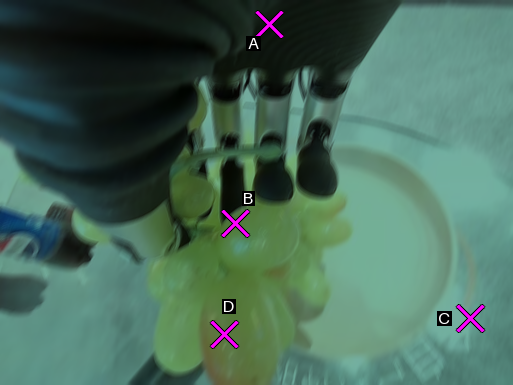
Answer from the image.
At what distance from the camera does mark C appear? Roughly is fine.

20 cm

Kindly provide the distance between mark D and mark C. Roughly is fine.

22 cm

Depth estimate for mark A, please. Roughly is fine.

7 cm

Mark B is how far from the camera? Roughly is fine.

10 cm

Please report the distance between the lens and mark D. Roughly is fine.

9 cm

